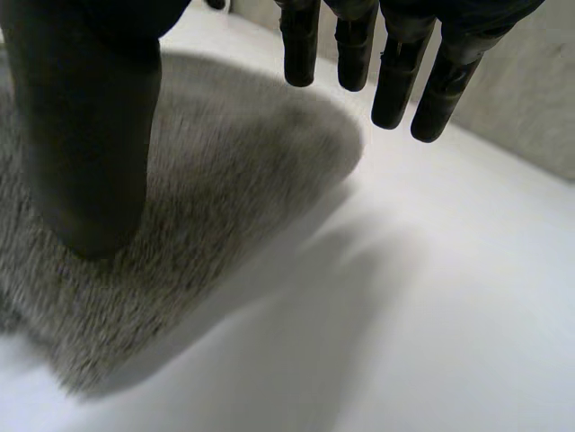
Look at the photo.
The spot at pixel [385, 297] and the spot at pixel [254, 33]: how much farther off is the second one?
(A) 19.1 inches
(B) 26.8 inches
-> A
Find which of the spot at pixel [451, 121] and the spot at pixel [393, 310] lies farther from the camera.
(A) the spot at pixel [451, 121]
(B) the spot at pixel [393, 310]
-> A
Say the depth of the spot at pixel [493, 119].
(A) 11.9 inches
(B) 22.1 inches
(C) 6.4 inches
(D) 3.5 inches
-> B
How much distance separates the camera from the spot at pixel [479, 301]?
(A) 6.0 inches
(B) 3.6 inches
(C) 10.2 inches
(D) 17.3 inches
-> C
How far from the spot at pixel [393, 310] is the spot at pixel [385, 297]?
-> 0.4 inches
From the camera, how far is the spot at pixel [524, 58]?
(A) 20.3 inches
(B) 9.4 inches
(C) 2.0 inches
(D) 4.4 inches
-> A
